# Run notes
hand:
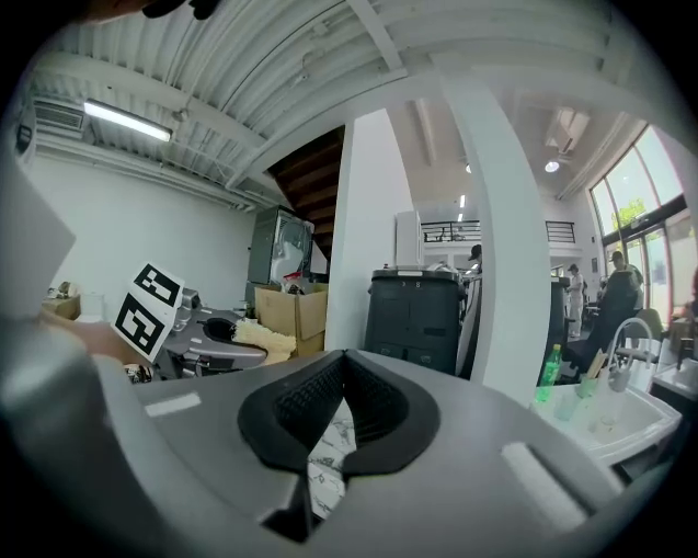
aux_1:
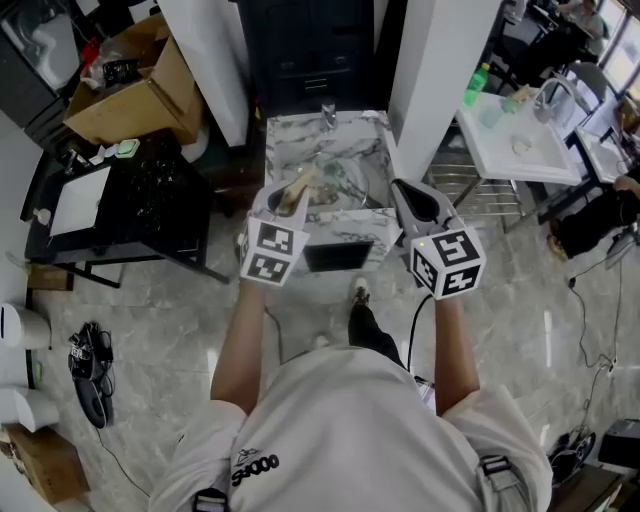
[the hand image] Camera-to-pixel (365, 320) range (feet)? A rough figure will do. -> 4 feet.
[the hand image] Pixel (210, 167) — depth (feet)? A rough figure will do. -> 6 feet.
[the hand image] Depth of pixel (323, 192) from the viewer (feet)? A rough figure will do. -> 7 feet.
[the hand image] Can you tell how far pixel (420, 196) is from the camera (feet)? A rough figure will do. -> 15 feet.
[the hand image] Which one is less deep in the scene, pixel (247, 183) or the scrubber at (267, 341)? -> The scrubber at (267, 341).
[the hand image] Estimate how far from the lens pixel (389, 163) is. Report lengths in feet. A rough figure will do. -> 6 feet.
